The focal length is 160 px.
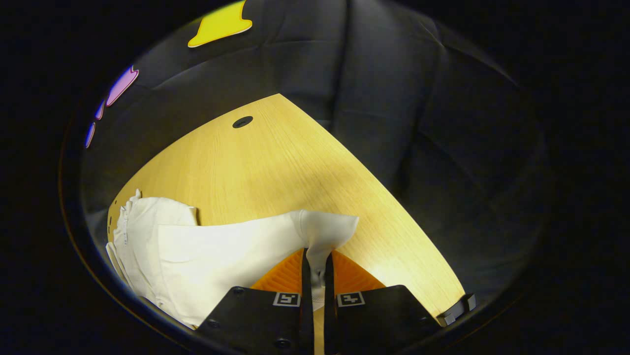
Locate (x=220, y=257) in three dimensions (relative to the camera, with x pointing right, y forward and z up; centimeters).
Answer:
(-10.7, 13.4, -9.7)

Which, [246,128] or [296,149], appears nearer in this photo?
[296,149]

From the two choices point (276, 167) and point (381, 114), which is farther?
point (381, 114)

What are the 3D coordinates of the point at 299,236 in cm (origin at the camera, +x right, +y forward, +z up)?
(-1.6, 15.2, -6.4)

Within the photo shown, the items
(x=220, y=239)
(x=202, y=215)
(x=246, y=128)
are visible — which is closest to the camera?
(x=220, y=239)

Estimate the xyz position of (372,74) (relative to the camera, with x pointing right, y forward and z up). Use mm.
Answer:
(164, 332, 347)

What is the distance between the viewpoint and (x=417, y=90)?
306mm

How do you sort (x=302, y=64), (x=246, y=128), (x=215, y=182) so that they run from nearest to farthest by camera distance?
(x=215, y=182) → (x=246, y=128) → (x=302, y=64)

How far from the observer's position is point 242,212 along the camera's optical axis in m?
0.180

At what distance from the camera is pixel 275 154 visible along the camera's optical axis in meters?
0.236

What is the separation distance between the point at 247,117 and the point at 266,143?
0.535ft

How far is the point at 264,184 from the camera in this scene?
0.665ft

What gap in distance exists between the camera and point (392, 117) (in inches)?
16.23

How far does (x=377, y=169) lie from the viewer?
0.582 meters

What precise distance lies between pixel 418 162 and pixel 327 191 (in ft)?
1.458

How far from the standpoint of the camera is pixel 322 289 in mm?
104

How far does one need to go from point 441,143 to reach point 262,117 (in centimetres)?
50.9

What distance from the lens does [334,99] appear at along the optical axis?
488mm

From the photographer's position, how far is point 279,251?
140 millimetres

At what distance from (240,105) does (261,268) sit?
51.1 centimetres

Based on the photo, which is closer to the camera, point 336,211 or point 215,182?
point 336,211

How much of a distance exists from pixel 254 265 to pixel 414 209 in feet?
2.015

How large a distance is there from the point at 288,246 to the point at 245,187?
0.111 m
